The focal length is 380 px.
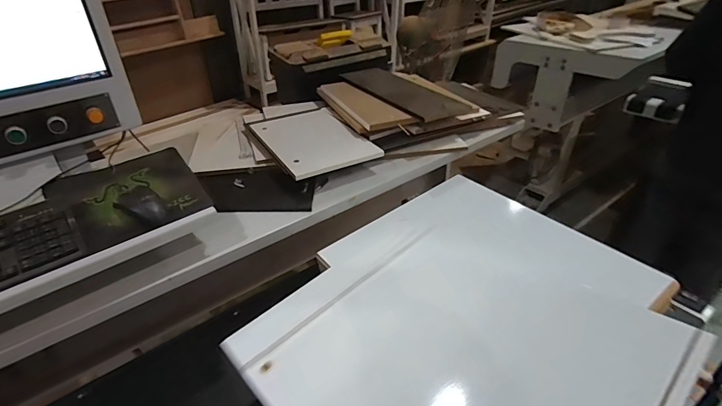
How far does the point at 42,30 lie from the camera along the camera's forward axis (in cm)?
59.3

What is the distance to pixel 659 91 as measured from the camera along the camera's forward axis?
5.847 ft

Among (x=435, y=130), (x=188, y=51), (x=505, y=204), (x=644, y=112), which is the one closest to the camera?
(x=505, y=204)

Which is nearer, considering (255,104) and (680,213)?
(680,213)

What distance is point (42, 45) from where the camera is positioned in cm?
60.1

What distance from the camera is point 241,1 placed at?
1895 mm

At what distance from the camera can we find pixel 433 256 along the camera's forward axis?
2.415 feet

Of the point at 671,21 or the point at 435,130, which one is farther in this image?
the point at 671,21

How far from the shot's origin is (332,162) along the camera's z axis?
2.987 ft

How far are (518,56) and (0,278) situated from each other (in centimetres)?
228.7

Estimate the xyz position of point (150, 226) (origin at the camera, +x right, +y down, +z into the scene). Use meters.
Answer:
(-0.368, 0.041, 0.638)

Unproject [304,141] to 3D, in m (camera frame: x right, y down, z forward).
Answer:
(-0.153, -0.163, 1.005)

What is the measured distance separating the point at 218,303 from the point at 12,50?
85.7cm

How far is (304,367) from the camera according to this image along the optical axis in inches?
22.98

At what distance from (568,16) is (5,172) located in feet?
8.431

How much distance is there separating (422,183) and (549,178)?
1.343 m

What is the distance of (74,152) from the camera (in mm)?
708

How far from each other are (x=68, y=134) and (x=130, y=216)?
204 millimetres

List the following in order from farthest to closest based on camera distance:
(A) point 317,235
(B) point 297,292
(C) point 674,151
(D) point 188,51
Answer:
(D) point 188,51
(C) point 674,151
(A) point 317,235
(B) point 297,292

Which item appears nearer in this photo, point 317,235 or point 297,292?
point 297,292

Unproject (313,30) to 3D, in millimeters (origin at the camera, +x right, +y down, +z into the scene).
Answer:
(-288, -1030, 2266)

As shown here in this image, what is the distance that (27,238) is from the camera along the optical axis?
560 mm

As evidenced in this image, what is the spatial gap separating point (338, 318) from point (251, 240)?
10.40 inches
